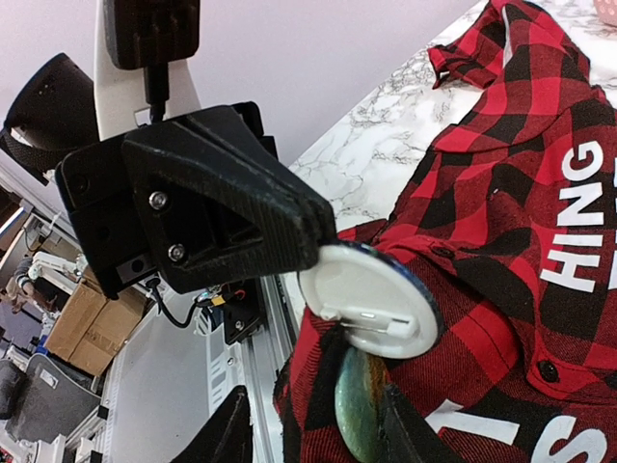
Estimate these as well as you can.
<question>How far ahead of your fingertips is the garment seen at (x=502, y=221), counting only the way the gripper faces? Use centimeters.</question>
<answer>11.8 cm</answer>
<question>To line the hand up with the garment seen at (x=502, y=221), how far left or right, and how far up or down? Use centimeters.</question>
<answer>13.0 cm right / 1.0 cm up</answer>
